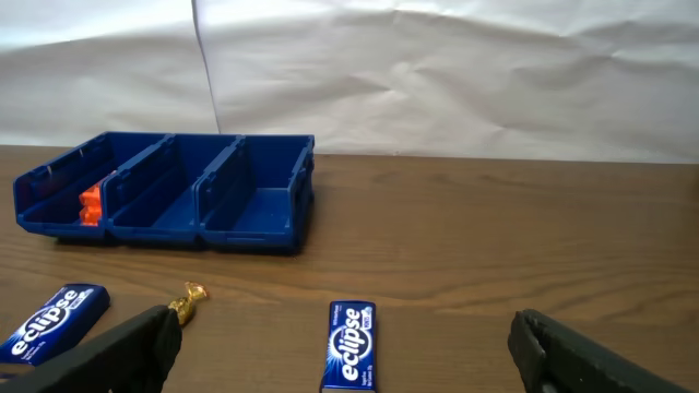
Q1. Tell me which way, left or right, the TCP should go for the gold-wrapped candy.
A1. left

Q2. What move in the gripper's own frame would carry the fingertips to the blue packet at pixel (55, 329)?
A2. 231 mm to the left; 146 mm down; 118 mm forward

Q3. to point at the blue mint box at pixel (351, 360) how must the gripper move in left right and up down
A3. 1 mm to the right; 145 mm down

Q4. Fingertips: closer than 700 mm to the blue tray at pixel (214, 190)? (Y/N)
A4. Y

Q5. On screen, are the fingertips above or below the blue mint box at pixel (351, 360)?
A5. above

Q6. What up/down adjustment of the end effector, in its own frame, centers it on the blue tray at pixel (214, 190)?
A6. 100 mm down

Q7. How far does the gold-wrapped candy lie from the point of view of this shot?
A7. 308 mm

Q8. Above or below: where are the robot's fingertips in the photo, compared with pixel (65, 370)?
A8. above

